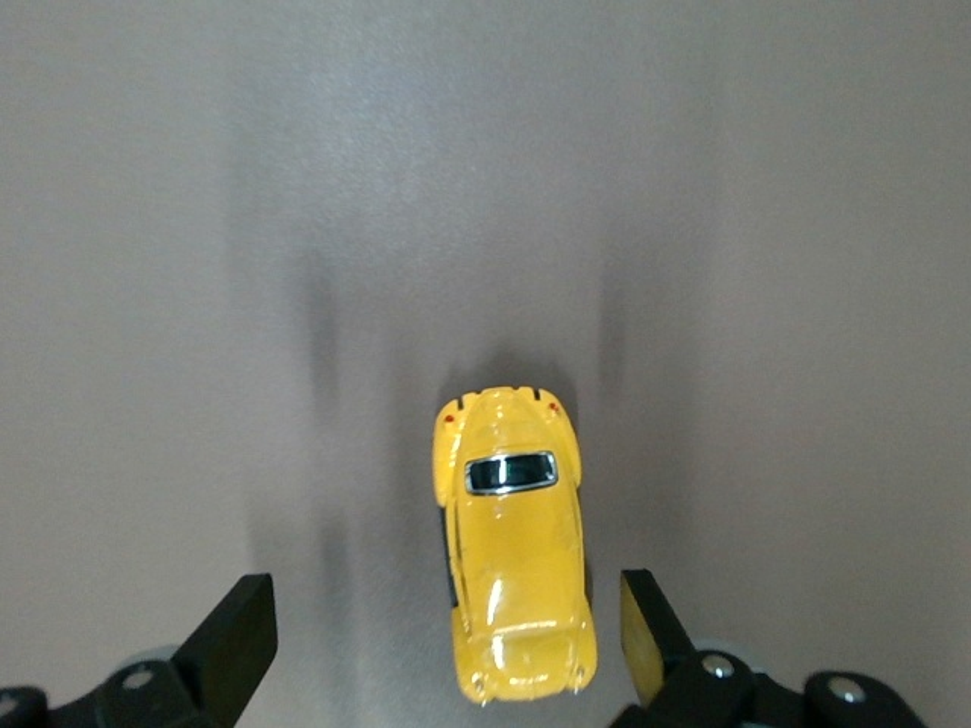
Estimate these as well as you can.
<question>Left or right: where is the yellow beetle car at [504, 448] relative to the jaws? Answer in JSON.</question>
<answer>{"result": "right"}</answer>
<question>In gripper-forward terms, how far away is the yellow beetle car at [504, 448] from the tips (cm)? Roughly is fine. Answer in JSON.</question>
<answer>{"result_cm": 2}</answer>
